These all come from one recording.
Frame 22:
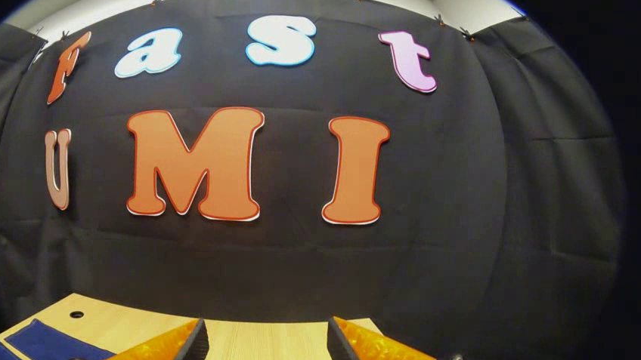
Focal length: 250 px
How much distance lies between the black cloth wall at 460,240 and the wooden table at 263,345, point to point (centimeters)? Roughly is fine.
70cm

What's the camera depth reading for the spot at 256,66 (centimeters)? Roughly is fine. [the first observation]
57cm

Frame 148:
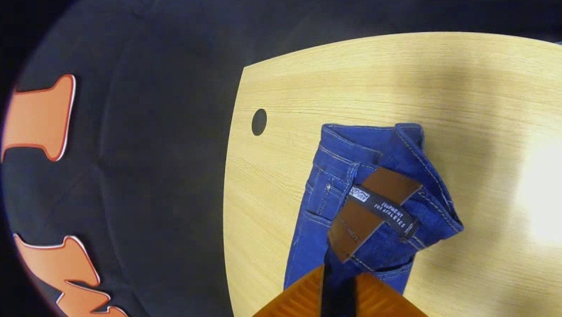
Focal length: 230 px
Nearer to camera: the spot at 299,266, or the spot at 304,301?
the spot at 304,301

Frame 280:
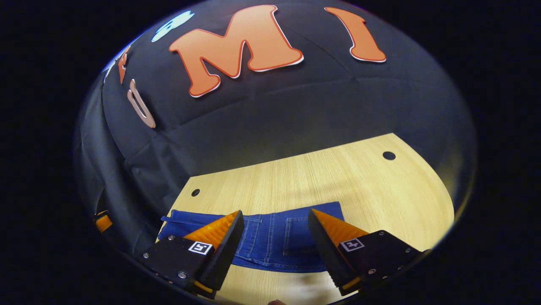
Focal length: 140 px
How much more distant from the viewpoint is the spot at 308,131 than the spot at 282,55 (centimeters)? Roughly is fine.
19cm

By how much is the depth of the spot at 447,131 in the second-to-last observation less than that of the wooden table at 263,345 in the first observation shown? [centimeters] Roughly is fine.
32cm

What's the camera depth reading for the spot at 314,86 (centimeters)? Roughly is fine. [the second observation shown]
31cm

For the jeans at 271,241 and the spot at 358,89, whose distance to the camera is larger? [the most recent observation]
the spot at 358,89

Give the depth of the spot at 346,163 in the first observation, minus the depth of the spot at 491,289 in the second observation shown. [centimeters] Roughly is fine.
51cm

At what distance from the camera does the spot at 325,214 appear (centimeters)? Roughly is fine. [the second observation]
27cm

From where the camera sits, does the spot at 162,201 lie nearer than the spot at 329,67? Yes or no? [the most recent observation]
no

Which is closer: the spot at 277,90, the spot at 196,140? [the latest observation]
the spot at 277,90

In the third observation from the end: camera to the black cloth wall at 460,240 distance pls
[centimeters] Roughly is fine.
68cm

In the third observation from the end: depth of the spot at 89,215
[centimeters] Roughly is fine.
44cm

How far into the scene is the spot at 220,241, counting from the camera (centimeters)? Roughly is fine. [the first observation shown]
54cm

